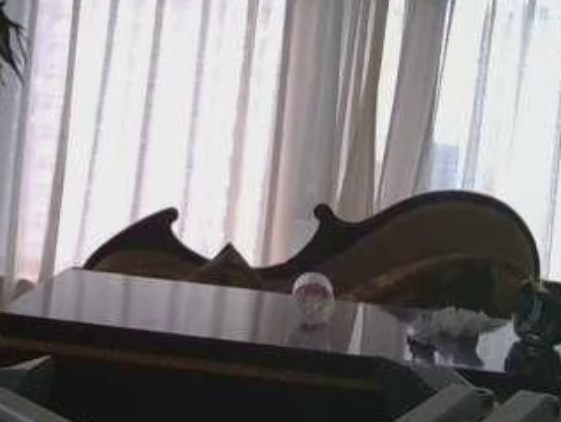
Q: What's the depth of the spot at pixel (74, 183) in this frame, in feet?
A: 9.8 ft.
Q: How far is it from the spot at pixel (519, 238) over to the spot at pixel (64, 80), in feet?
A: 6.4 ft.
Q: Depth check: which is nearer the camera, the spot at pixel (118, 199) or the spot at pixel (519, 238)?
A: The spot at pixel (519, 238).
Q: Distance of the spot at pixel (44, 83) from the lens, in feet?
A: 9.7 ft.
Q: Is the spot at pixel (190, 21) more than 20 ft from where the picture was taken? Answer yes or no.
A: No.
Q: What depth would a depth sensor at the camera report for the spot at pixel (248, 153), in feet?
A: 10.2 ft.
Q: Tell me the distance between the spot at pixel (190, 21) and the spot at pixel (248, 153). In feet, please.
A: 2.1 ft.
